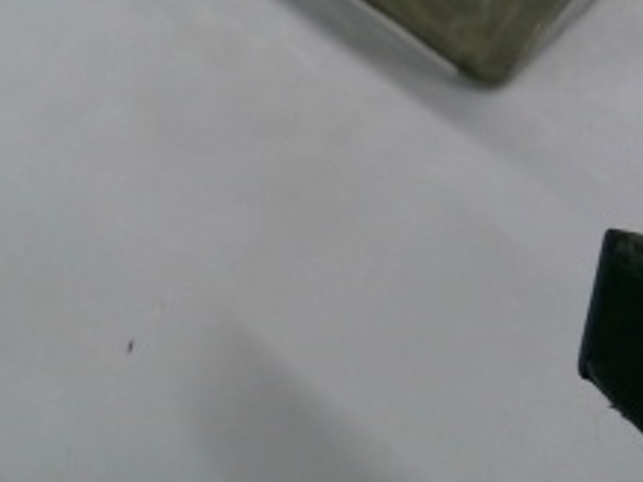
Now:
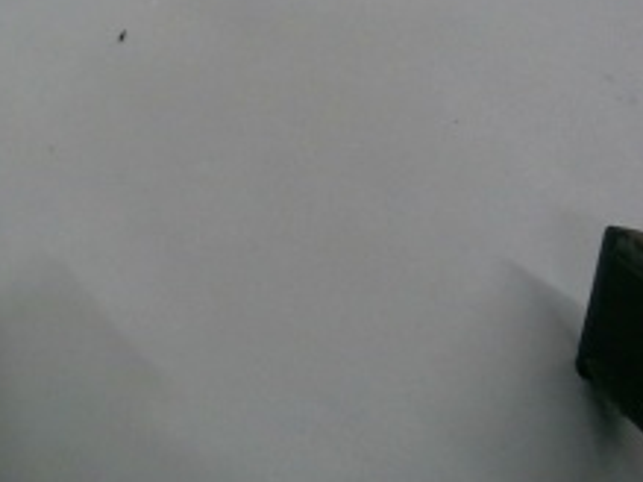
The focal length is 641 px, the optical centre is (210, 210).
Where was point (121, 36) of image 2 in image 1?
[128, 344]
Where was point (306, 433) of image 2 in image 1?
out of view
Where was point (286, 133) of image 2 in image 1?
[250, 450]
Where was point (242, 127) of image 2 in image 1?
[217, 442]
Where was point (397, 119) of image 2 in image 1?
[338, 441]
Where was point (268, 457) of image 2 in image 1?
out of view
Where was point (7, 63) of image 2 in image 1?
[35, 362]
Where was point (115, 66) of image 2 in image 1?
[121, 373]
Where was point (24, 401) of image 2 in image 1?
out of view
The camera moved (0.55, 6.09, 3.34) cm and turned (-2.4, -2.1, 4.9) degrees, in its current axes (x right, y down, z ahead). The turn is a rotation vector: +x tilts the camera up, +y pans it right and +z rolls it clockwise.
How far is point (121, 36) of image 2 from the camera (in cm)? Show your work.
In image 1: (128, 344)
Lens distortion: small
Corrected for the turn = (128, 344) rotated by (2.4, 2.1, -4.9) degrees = (163, 321)
Shift in y = 321 - 36 = 285 px
Pixels from centre = 321 - 210 = 111 px
Depth = (focal length * move down - pixels from centre * move ahead) / shift = (641 * 6.09 - 111 * 3.34) / 285 = (3903.69 - 370.74) / 285 = 3532.95 / 285 = 12.4 cm
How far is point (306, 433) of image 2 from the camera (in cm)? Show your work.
In image 1: out of view, so can't triangulate
Depth by eye ≈ 9.1 cm
